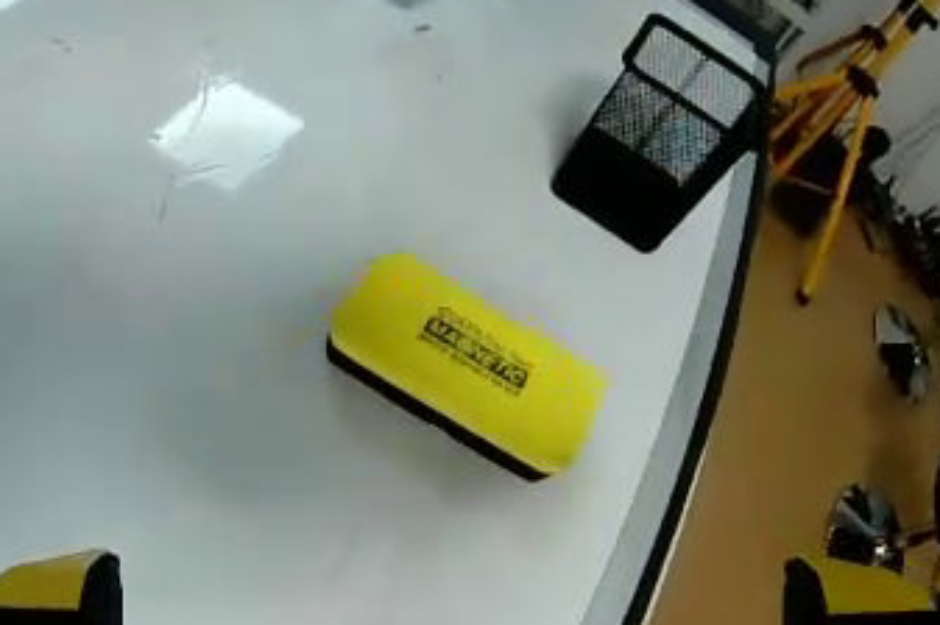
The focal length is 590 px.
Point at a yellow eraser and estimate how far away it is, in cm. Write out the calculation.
Position in the image: (417, 339)
Edges: (350, 297), (584, 437)
Size in the image = sqrt((584 - 350)**2 + (437 - 297)**2) = 273 px
Actual size ~ 10.8 cm
Depth = focal length * actual size / size in the image = 590 * 10.8 / 273 = 23.3 cm
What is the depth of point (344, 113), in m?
0.313
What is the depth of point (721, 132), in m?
0.246
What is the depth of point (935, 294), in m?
1.926
